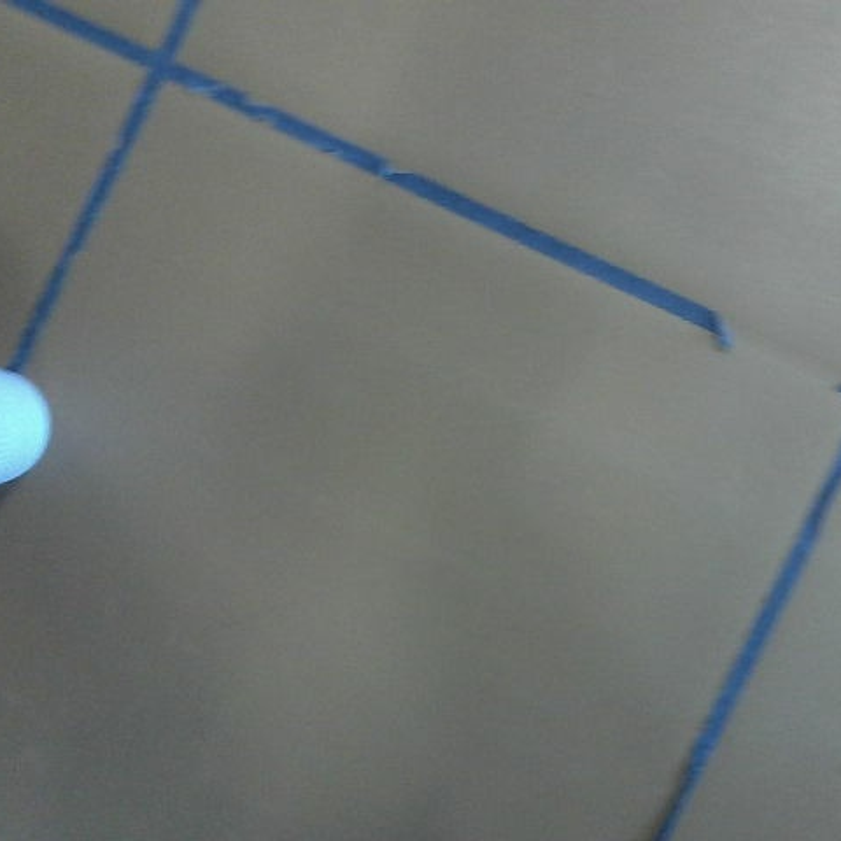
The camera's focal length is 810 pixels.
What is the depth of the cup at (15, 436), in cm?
39.7
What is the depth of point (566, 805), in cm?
40.2
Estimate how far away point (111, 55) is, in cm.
40.6
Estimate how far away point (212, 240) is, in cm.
40.5
